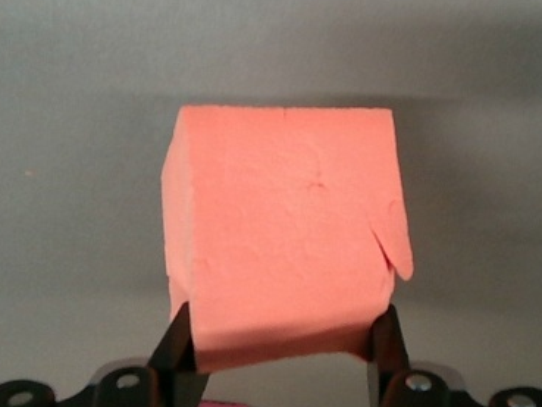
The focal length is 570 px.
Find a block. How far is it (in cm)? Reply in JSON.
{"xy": [284, 218], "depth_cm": 13.6}
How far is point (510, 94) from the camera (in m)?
0.21
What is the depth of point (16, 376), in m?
0.26
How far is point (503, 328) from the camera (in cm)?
23.4
